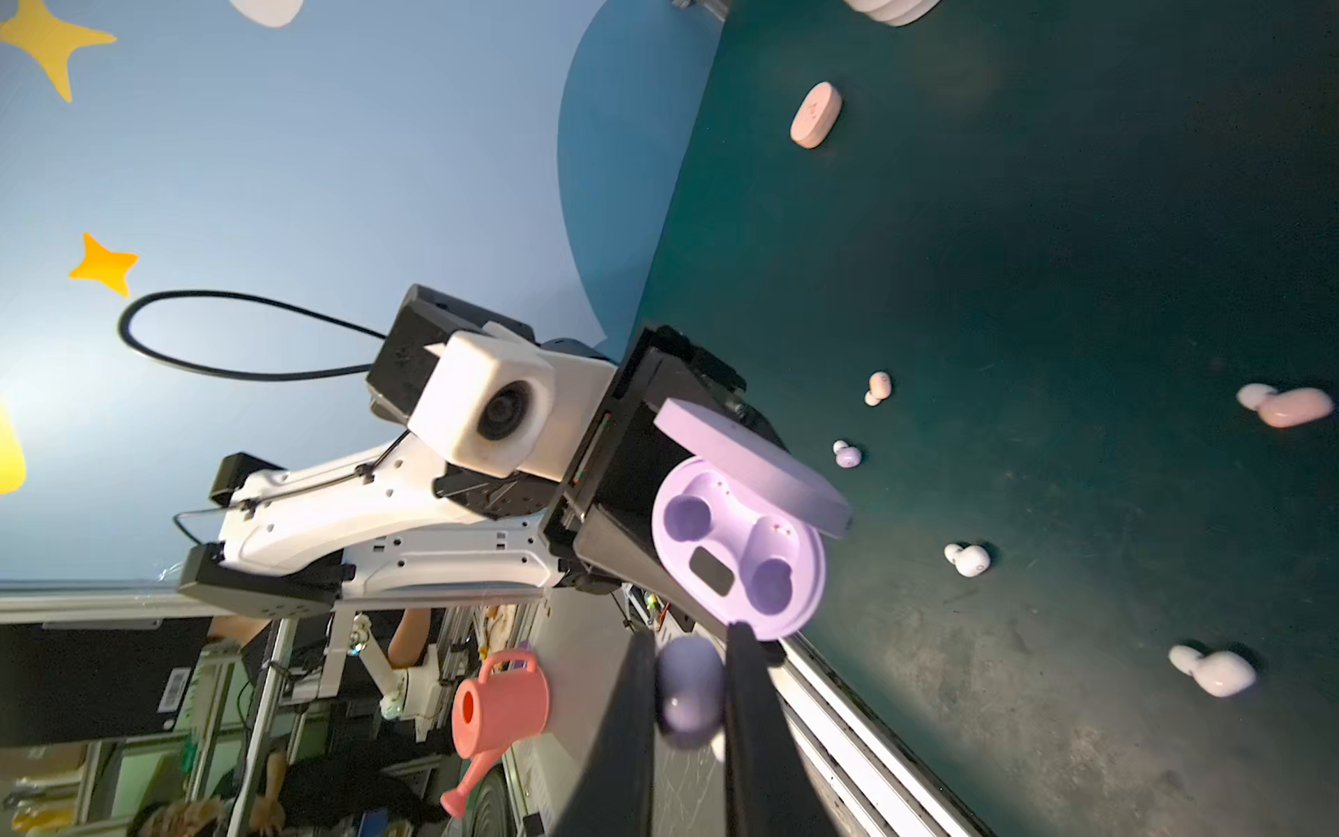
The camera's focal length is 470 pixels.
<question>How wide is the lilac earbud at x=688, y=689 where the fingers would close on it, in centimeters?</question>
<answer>1.1 cm</answer>
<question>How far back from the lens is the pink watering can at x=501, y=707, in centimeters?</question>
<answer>70.7 cm</answer>
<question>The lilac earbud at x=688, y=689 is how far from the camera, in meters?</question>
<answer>0.076 m</answer>
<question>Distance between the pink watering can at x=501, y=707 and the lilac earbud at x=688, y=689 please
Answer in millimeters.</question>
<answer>800 mm</answer>
